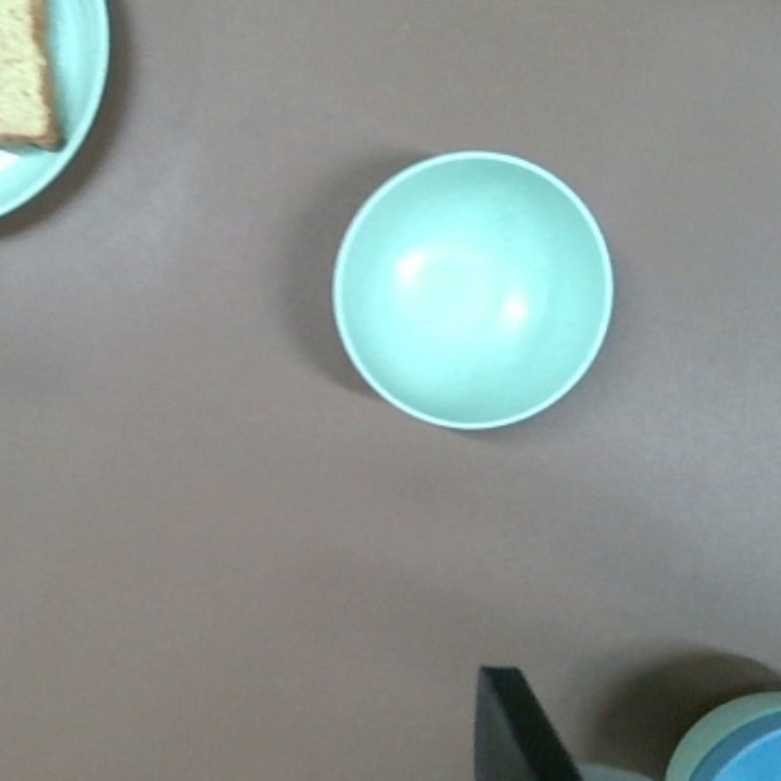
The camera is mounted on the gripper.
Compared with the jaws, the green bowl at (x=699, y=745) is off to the right.
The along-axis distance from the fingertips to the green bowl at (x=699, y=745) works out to 26cm.
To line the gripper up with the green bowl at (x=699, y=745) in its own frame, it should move 23cm to the right and 15cm down.
